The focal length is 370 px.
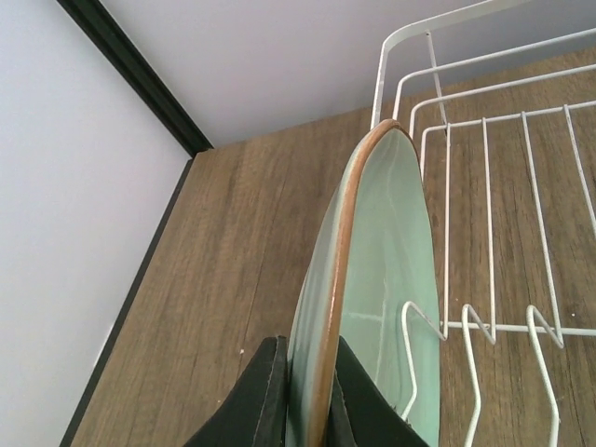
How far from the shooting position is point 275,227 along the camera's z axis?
390 mm

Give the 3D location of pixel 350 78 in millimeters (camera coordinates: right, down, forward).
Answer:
(65, -197, 483)

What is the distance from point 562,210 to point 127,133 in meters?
0.50

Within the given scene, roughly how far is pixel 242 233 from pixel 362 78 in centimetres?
26.1

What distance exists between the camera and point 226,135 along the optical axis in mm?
597

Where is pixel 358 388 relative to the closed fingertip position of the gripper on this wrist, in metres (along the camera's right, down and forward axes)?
(0.010, -0.005, -0.028)

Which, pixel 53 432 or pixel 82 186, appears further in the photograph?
pixel 82 186

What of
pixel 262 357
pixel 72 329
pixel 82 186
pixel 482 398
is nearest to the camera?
pixel 262 357

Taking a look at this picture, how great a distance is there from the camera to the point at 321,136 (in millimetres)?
449

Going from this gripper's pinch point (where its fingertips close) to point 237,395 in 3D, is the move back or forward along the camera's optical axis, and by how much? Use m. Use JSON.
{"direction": "back", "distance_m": 0.030}

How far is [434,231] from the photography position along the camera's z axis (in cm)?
30.6

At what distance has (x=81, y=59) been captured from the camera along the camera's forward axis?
44.5 cm

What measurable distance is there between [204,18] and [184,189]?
8.68 inches

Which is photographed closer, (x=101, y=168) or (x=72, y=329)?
(x=72, y=329)

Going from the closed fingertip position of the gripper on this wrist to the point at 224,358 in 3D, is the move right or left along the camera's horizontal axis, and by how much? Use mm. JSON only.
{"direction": "left", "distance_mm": 68}

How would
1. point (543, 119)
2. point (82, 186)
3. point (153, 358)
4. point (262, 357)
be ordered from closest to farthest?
point (262, 357), point (543, 119), point (153, 358), point (82, 186)

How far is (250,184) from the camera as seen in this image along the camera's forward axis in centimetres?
45.3

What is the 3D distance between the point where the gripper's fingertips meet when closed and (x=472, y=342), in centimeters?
19.2

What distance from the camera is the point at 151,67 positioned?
20.27 inches

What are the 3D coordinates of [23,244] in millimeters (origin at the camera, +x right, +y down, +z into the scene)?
(-276, 18, 358)

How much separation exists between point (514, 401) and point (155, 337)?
31.6cm

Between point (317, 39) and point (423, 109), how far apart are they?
162 mm

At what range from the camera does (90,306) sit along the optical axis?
411 millimetres

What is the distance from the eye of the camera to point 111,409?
13.32 inches

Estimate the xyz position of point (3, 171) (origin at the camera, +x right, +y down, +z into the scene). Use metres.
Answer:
(-0.291, -0.054, 0.351)

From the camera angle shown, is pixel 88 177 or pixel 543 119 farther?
pixel 88 177

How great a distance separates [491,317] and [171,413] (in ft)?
0.88
